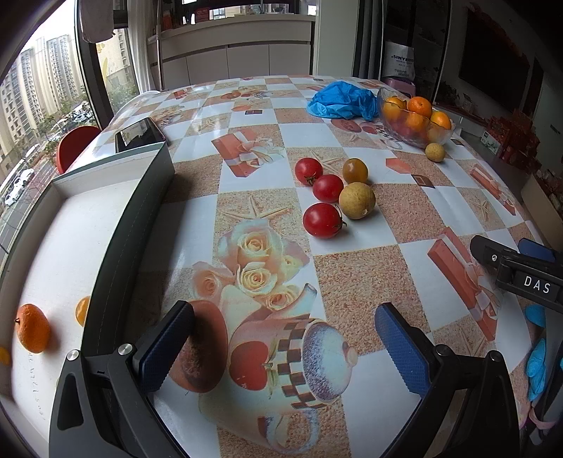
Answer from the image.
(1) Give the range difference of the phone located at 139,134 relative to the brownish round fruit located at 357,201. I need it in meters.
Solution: Close to 0.112 metres.
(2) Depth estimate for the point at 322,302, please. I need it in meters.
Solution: Close to 0.119 metres.
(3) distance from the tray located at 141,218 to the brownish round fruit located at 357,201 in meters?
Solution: 0.151 metres
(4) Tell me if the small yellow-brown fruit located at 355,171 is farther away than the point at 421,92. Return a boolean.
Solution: false
